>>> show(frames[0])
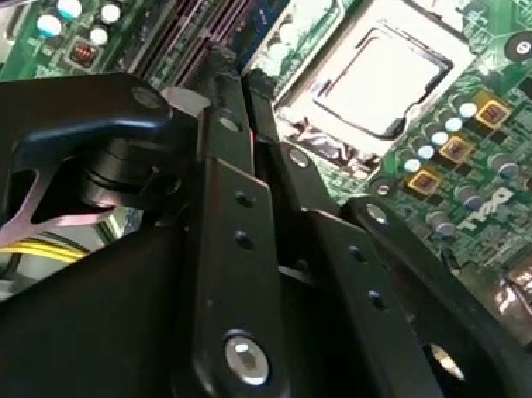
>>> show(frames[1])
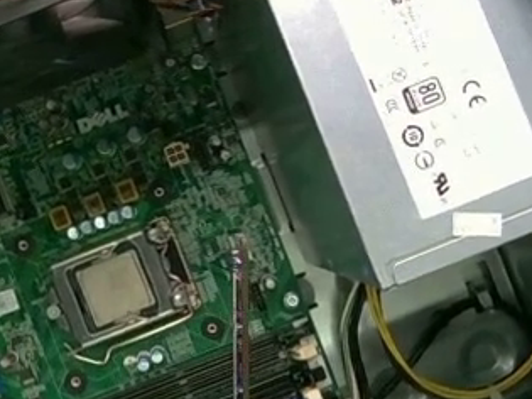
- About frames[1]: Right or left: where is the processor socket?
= left
